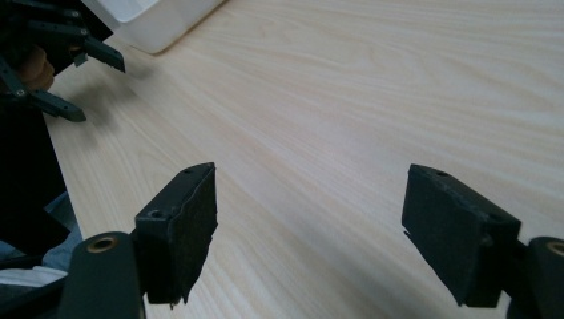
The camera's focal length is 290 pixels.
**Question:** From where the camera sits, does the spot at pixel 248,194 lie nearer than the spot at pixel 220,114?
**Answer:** Yes

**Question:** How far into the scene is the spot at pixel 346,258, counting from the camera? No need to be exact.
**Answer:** Approximately 137mm

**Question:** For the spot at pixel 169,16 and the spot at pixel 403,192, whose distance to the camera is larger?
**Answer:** The spot at pixel 169,16

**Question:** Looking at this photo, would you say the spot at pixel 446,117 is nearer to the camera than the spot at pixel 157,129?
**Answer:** Yes

